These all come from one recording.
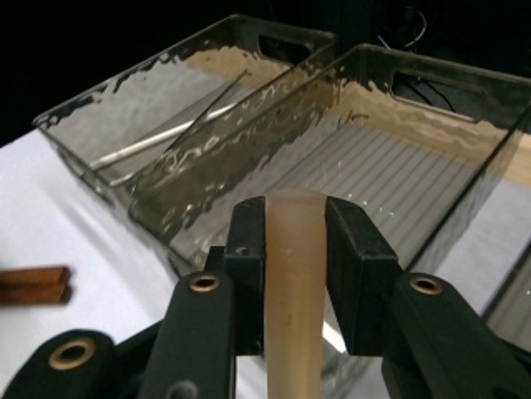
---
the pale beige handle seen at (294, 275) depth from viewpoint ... 0.084 m.
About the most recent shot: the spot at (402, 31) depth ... 1.532 m.
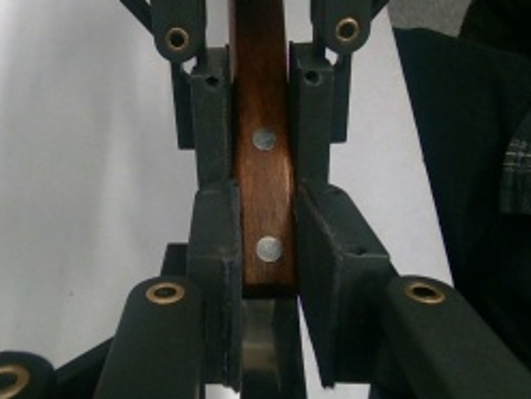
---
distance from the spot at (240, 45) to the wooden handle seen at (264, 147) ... 0.024 m.
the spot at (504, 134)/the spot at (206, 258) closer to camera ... The spot at (206, 258).
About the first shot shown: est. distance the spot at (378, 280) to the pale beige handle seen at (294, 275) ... 0.021 m.
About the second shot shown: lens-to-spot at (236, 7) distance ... 0.101 m.
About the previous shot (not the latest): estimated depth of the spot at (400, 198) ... 0.298 m.
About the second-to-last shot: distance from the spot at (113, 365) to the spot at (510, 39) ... 1.593 m.
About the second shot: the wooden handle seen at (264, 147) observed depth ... 0.092 m.
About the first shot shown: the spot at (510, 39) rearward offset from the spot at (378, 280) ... 1.186 m.
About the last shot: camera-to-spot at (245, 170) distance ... 0.091 m.
